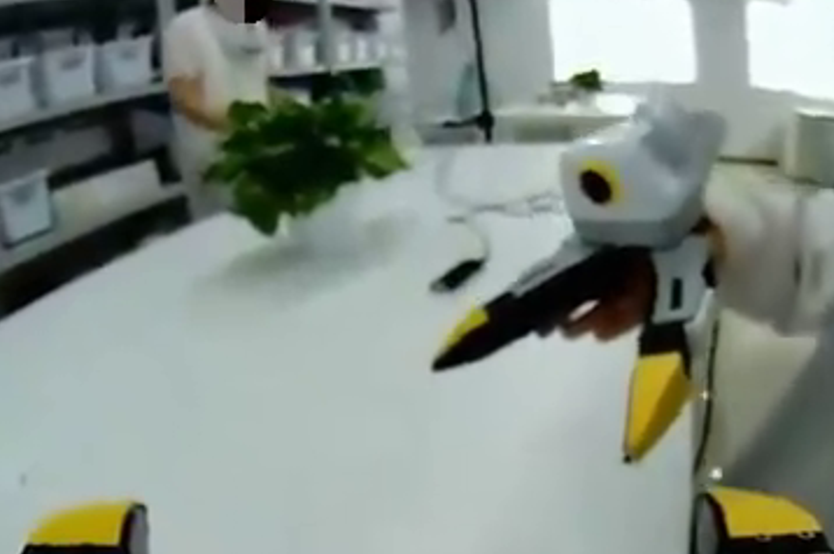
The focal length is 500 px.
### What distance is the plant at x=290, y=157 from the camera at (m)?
0.778

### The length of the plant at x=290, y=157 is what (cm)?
28.0

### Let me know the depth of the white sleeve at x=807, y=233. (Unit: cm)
26.2

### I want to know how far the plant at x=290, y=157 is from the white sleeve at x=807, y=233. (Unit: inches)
28.3

